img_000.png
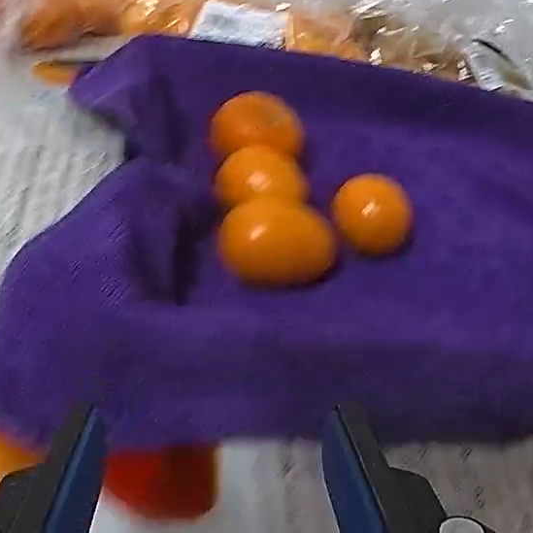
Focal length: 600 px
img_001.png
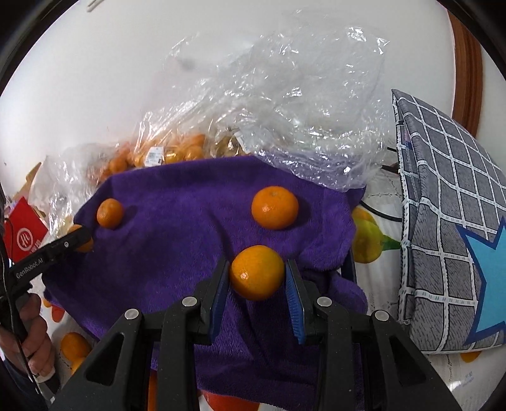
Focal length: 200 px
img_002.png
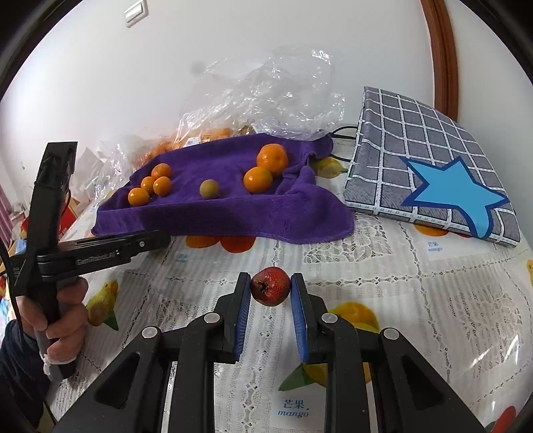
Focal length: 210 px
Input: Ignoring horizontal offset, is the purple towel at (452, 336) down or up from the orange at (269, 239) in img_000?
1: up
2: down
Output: 2
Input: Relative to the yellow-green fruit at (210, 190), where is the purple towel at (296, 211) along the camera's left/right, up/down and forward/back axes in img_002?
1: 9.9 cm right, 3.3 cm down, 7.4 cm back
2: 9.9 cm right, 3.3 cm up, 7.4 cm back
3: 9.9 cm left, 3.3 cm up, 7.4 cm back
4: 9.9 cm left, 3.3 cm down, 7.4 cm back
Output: 1
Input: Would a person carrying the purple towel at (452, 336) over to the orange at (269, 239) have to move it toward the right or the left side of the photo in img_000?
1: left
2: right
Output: 1
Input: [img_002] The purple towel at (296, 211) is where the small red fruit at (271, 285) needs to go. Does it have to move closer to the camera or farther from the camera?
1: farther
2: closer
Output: 1
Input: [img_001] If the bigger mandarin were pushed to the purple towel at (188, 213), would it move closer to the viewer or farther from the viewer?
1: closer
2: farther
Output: 2
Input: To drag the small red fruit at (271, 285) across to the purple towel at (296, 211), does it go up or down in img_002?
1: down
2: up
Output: 2
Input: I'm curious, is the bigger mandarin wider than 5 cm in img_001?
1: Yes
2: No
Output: 2
